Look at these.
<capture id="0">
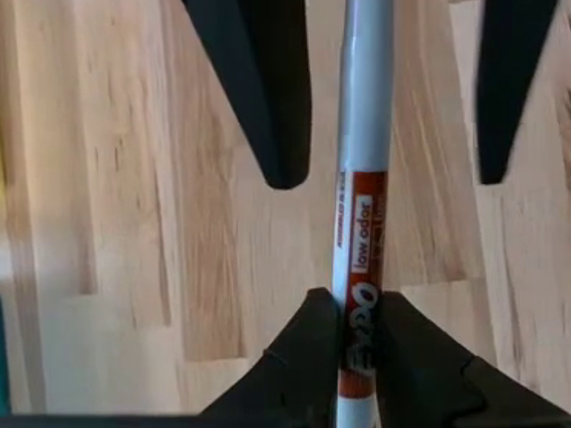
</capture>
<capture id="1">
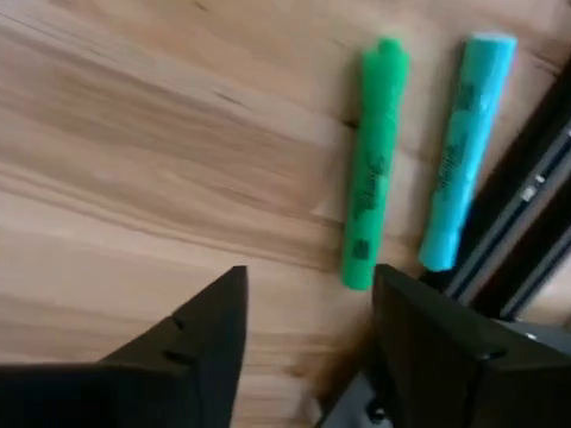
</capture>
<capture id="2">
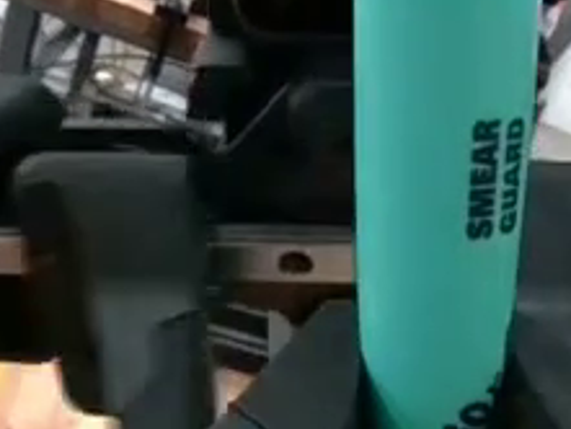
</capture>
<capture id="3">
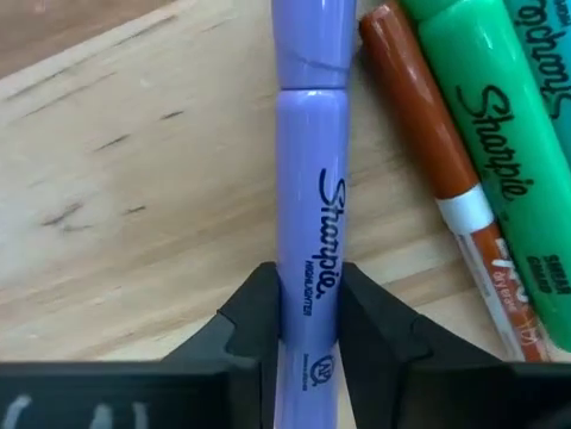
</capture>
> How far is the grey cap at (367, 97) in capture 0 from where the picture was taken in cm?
9.0 centimeters
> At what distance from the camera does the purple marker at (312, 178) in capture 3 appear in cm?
7.9 centimeters
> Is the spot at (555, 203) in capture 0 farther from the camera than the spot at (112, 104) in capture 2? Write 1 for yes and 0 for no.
0
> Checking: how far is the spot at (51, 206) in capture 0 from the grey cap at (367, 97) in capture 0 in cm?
28.1 centimeters
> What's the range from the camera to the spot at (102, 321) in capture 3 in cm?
10.6 centimeters
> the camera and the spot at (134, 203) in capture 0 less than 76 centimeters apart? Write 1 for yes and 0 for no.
1
